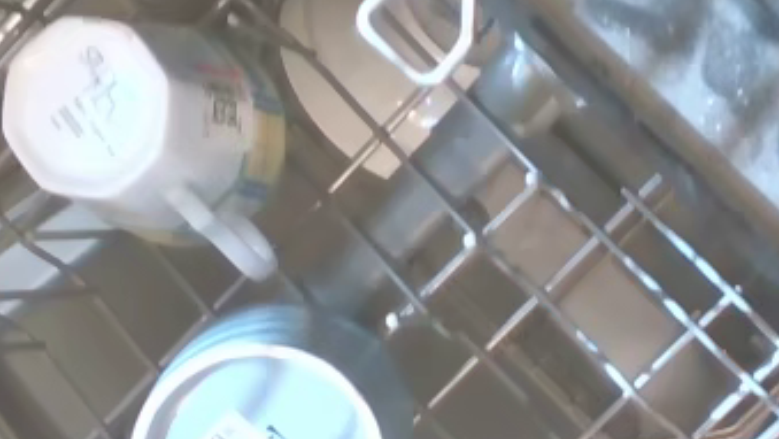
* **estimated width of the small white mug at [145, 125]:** 10 cm
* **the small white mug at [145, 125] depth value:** 44 cm
